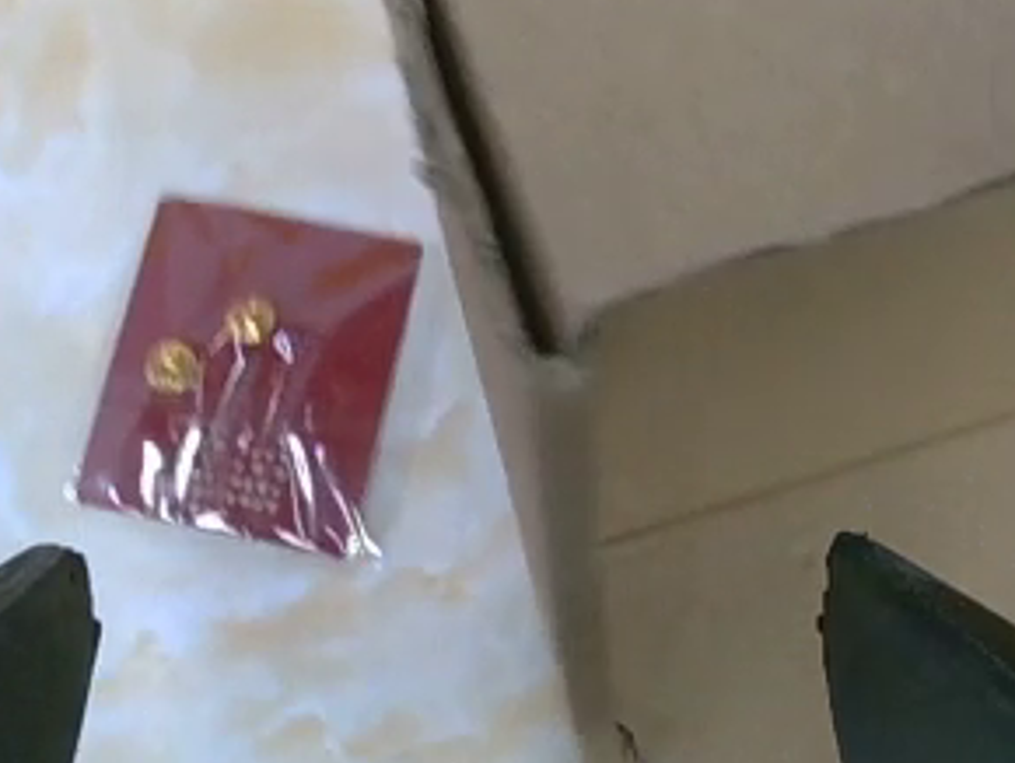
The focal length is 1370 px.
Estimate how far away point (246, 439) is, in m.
0.282
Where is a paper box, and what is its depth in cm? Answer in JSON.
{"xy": [971, 50], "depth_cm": 9.7}
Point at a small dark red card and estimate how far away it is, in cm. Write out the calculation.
Position in the image: (250, 383)
Edge pixels: (221, 530), (281, 217)
Size in the image = √((281 − 221)² + (530 − 217)²) = 319 px
Actual size ≈ 6.9 cm
Depth = focal length × actual size / size in the image = 1370 × 6.9 / 319 = 29.6 cm
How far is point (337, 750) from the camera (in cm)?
26.8
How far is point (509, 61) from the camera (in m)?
0.102
